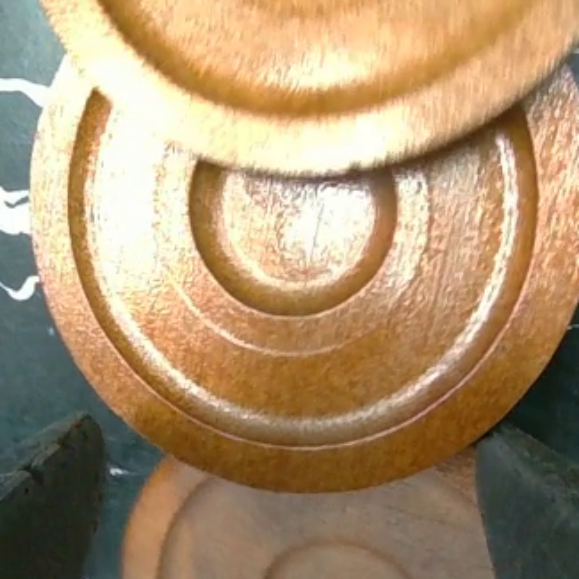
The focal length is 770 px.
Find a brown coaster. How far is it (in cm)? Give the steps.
Location: (316, 36)
Edges: (63, 40), (578, 40)
Size in the image = 578 − 63 = 515 px
Physical size ≈ 8.6 cm
Distance from the camera = focal length × physical size ÷ size in the image = 770 × 8.6 ÷ 515 = 12.9 cm
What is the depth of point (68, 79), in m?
0.147
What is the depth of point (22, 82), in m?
0.171
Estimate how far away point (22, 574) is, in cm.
10.6
